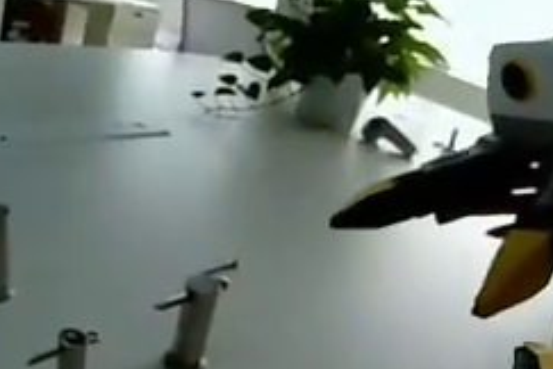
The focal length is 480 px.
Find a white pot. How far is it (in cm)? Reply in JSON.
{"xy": [328, 103], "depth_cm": 96.9}
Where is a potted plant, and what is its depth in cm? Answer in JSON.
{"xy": [344, 39], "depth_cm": 92.3}
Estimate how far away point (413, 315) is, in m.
0.388
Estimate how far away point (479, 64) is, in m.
2.306
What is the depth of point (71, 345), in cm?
19.3
